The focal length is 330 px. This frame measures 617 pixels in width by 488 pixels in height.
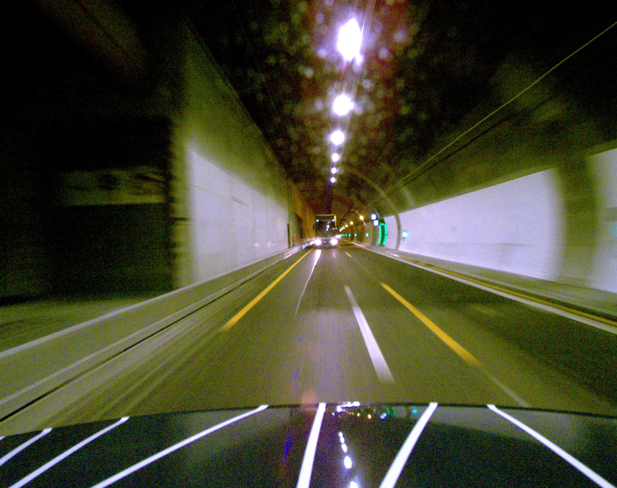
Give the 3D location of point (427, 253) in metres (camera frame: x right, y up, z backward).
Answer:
(7.07, -0.58, -19.21)

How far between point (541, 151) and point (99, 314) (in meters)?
11.9

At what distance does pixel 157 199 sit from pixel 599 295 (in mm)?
11099

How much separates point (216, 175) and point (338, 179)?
22.5 meters

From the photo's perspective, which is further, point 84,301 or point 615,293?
point 84,301

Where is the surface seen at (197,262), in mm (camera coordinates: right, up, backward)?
(-3188, -527, -9645)

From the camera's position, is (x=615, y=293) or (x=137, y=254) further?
(x=137, y=254)

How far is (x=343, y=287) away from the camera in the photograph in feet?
34.6

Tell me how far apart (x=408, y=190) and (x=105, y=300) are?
17.0 meters

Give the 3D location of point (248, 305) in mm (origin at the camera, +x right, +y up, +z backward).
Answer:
(-1469, -1500, -8131)

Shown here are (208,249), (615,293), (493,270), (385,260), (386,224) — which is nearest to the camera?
(615,293)

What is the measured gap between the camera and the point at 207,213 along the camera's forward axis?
10.6 metres

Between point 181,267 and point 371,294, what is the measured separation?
5275 mm

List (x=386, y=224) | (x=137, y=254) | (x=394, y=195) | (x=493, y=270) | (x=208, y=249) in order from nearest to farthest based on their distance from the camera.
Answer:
(x=137, y=254), (x=208, y=249), (x=493, y=270), (x=394, y=195), (x=386, y=224)

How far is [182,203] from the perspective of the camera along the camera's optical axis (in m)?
9.16

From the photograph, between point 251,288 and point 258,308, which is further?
point 251,288

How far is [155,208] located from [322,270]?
7761mm

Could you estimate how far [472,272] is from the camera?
11.9 m

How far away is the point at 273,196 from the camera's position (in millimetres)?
24019

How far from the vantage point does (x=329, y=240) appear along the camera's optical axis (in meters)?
40.1

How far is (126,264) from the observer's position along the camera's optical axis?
9.58m

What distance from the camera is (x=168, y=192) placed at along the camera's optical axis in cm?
947

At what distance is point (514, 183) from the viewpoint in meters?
10.0
